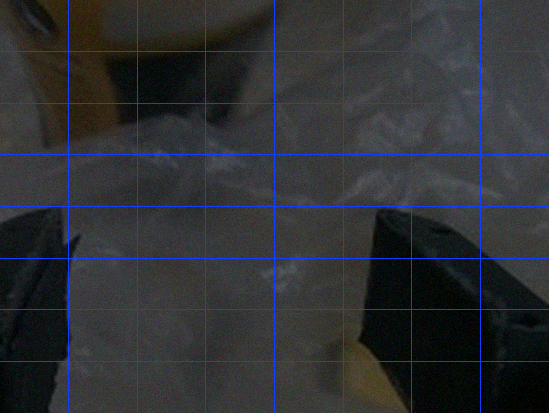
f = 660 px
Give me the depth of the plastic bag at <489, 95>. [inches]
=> About 9.6 in.
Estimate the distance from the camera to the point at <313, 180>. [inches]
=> About 8.6 in.
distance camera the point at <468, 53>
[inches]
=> About 9.8 in.
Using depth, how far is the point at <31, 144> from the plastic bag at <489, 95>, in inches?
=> About 6.2 in.
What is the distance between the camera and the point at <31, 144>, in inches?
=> About 8.4 in.
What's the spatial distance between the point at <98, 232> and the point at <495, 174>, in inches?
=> About 5.2 in.
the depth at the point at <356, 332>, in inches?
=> About 8.1 in.
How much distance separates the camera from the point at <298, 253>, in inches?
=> About 8.3 in.
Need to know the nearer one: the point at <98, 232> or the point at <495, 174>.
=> The point at <98, 232>.
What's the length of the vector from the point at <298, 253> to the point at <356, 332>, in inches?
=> About 1.2 in.
